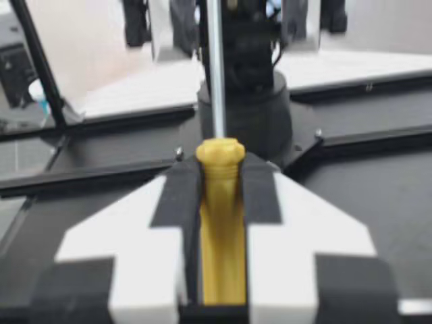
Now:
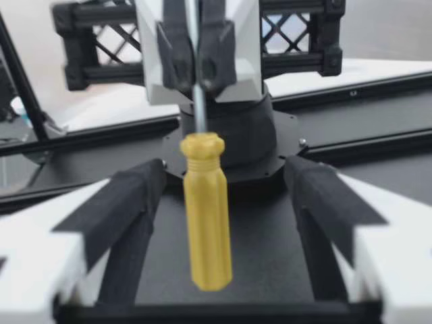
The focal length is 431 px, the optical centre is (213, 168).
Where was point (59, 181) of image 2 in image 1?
[76, 165]
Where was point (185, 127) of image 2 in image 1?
[202, 117]
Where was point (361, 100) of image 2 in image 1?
[375, 94]
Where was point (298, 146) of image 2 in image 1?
[313, 138]
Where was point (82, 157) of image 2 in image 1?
[99, 143]
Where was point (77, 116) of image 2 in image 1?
[94, 102]
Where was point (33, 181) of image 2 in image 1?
[51, 165]
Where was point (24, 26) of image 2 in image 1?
[46, 12]
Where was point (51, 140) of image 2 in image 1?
[69, 126]
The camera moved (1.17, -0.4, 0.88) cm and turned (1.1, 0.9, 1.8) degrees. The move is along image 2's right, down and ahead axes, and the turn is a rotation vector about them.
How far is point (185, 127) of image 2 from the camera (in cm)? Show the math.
Same point in image 1: (202, 117)
Lens distortion: small
Without the rotation = (202, 117) rotated by (-1.1, -0.9, -1.8) degrees = (194, 126)
Disparity in x = 194 - 185 = 9 px, too small to triangulate
Depth: about 55.5 cm
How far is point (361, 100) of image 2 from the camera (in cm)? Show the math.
Same point in image 1: (375, 94)
Lens distortion: small
Without the rotation = (375, 94) rotated by (-1.1, -0.9, -1.8) degrees = (365, 98)
Disparity in x = 365 - 361 = 4 px, too small to triangulate
Depth: about 72.4 cm
